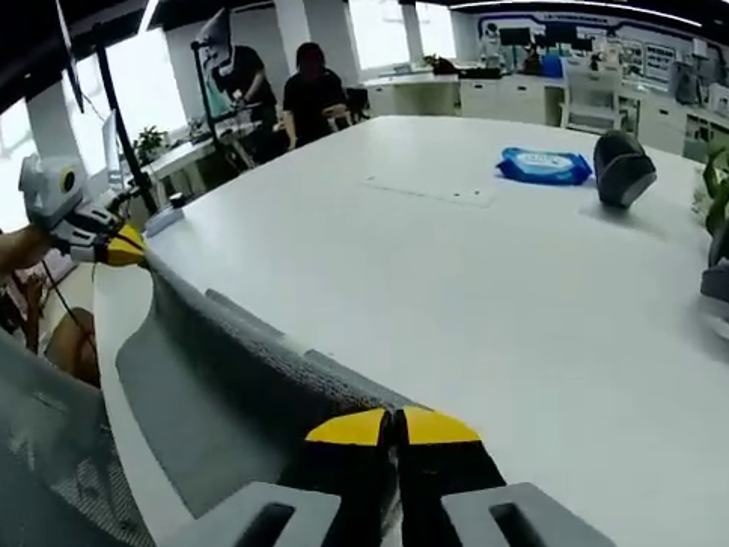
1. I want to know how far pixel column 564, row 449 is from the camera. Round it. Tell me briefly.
Depth: 17 cm.
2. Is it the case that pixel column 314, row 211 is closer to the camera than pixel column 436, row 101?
yes
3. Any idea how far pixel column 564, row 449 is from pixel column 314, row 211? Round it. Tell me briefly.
50 cm
